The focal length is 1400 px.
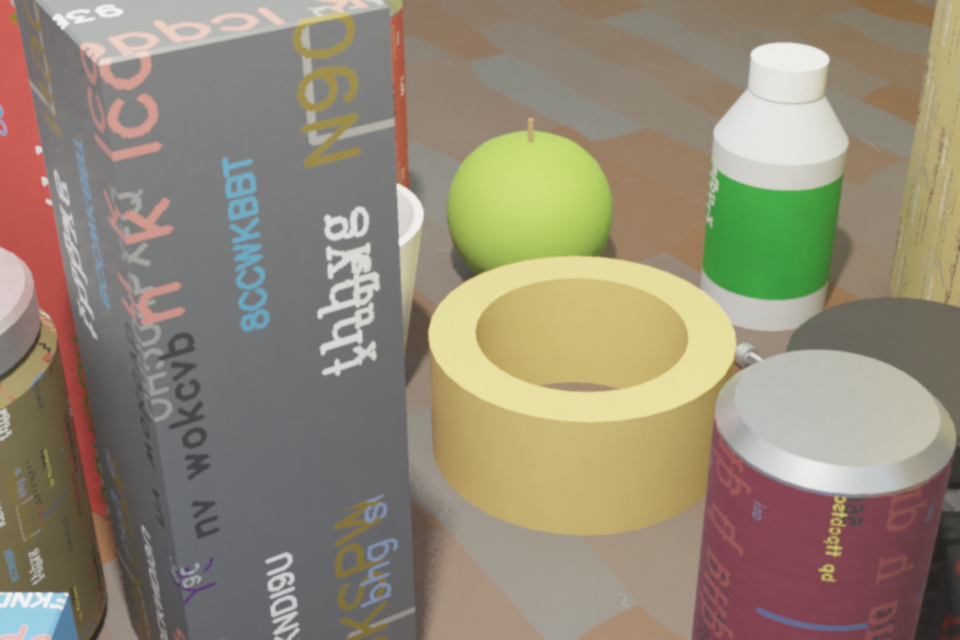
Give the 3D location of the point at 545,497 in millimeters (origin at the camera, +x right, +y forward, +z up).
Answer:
(22, 473, -60)

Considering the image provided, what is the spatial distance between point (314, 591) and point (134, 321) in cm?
10.2

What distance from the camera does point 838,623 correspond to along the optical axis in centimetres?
31.3

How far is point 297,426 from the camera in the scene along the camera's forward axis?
35.0 centimetres

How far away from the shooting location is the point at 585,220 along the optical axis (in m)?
0.582

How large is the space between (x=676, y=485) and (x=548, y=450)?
1.97 inches

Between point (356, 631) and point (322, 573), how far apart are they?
0.090ft

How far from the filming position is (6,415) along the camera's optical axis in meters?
0.372

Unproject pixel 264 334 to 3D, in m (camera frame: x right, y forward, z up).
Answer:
(-0.051, 0.332, -0.003)

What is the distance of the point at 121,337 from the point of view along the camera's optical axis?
1.095ft

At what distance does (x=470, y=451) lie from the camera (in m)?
0.482

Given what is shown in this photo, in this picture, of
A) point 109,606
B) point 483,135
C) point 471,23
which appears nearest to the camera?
point 109,606

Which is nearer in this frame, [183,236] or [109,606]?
[183,236]

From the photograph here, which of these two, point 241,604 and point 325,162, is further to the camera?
point 241,604

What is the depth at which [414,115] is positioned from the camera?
78.0 cm

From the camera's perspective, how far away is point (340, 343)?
34.5cm

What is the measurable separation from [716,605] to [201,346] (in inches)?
5.32

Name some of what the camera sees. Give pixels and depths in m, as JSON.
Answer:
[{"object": "bottle", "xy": [775, 193], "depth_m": 0.555}]
